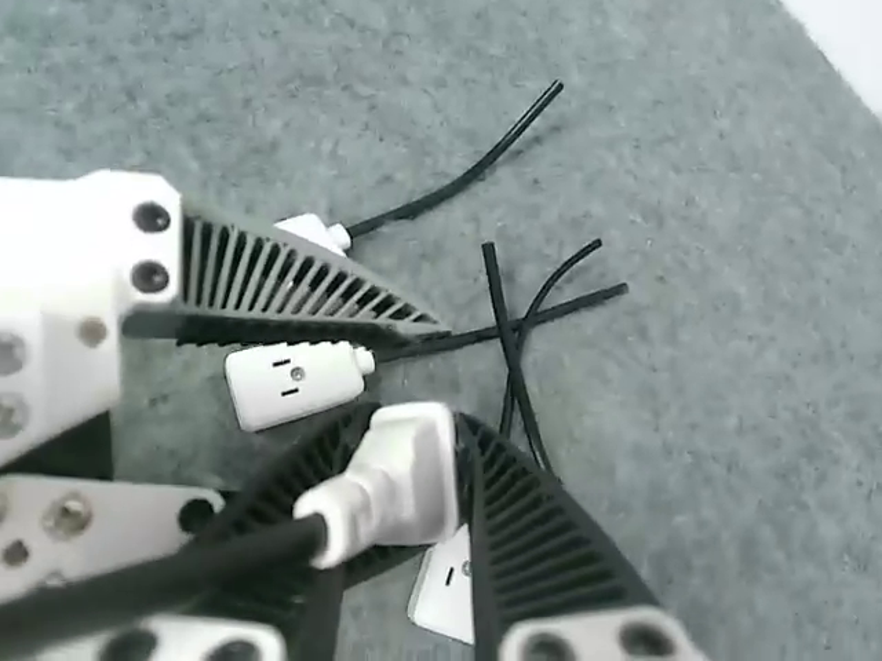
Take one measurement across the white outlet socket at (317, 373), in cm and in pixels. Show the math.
Physical size ≈ 5.7 cm
Endpoints: (230, 395), (374, 359)
Size in pixels = √((374 − 230)² + (395 − 359)²) = 148 px
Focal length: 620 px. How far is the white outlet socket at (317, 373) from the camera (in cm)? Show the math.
Distance from the camera = focal length × physical size ÷ size in pixels = 620 × 5.7 ÷ 148 = 23.9 cm
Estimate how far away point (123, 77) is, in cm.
28.0
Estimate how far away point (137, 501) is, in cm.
9.3
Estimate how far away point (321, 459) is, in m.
0.104
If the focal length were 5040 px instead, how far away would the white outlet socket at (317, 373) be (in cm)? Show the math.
Distance from the camera = focal length × physical size ÷ size in pixels = 5040 × 5.7 ÷ 148 = 194.1 cm
